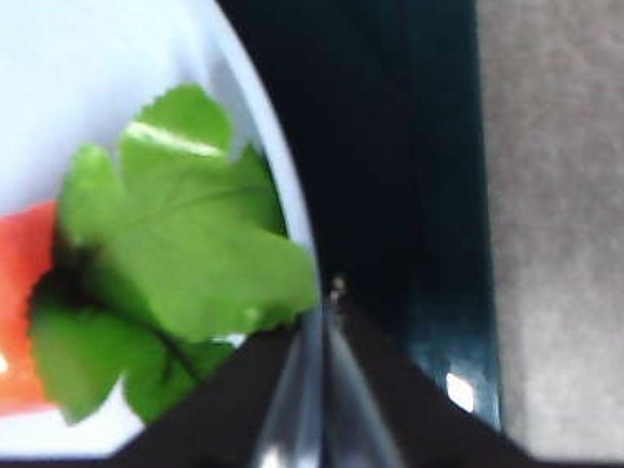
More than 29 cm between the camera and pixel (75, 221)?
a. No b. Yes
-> a. No
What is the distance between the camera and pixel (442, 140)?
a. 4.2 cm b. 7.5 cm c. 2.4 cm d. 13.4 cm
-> d. 13.4 cm
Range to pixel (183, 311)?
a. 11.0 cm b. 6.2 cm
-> a. 11.0 cm
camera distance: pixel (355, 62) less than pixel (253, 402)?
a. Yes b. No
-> b. No
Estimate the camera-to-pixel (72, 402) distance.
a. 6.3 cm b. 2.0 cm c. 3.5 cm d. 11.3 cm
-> d. 11.3 cm
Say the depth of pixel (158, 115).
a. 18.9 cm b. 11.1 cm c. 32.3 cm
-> b. 11.1 cm
